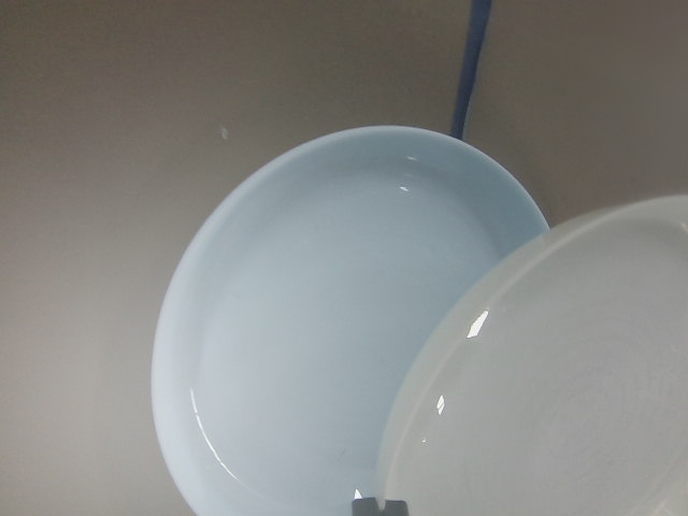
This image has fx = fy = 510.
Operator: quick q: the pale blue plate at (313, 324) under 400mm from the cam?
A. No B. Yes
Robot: B.
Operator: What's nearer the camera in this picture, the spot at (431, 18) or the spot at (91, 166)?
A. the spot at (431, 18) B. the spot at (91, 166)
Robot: B.
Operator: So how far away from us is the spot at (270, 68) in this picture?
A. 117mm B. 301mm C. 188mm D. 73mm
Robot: C.
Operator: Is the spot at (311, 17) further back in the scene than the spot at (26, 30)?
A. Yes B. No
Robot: A.
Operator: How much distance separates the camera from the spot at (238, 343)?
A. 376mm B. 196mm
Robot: B.
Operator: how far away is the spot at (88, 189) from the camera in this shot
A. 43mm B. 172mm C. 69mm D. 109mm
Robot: B.
